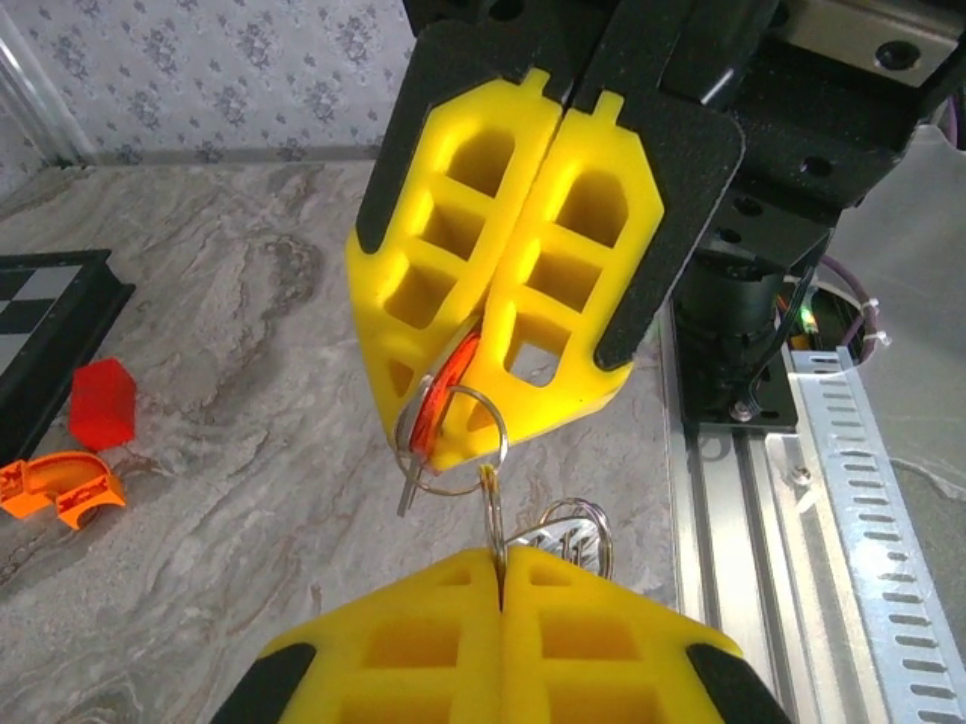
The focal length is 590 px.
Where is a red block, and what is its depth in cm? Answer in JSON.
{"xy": [101, 395], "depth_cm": 40.9}
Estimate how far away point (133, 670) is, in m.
0.31
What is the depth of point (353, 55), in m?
0.64
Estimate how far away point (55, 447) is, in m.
0.42
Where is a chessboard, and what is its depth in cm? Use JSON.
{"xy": [62, 300], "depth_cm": 46.4}
